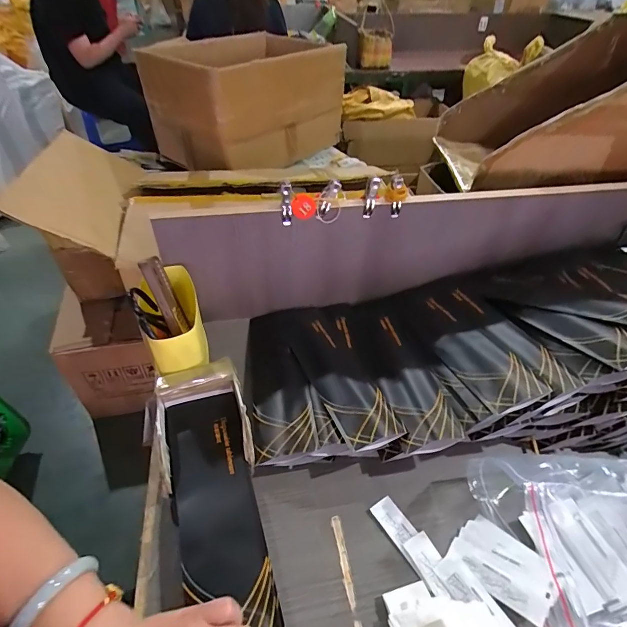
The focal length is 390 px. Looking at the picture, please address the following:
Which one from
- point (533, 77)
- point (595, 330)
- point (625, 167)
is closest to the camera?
point (595, 330)

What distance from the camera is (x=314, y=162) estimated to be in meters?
1.140

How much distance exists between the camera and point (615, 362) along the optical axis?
459 millimetres

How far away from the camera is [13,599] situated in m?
0.285

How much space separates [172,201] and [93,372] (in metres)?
0.642

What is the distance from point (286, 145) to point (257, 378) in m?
0.688

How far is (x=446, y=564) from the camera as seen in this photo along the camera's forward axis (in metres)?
0.402

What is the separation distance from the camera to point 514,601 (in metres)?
0.370

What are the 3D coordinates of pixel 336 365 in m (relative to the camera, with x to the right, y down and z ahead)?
(0.036, 0.081, 0.607)

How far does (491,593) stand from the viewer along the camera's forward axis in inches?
14.93

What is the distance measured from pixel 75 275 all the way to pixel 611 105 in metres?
1.268

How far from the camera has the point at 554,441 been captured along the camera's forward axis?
0.490 m

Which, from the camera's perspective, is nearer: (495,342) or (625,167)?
(495,342)

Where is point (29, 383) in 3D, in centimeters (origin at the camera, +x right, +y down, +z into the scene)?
(-102.8, 25.3, 141.1)

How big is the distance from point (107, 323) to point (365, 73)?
5.804 feet

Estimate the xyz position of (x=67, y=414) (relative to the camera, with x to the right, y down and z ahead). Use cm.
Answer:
(-84.4, 34.6, 133.8)

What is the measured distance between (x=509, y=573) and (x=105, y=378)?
1.097 metres

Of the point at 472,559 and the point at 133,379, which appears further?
the point at 133,379

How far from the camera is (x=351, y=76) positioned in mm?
2022

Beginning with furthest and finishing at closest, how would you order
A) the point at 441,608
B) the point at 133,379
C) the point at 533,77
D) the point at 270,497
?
the point at 133,379 → the point at 533,77 → the point at 270,497 → the point at 441,608

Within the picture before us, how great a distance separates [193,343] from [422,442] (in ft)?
0.983

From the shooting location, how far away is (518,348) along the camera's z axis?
1.705 ft

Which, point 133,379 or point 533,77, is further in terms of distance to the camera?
point 133,379
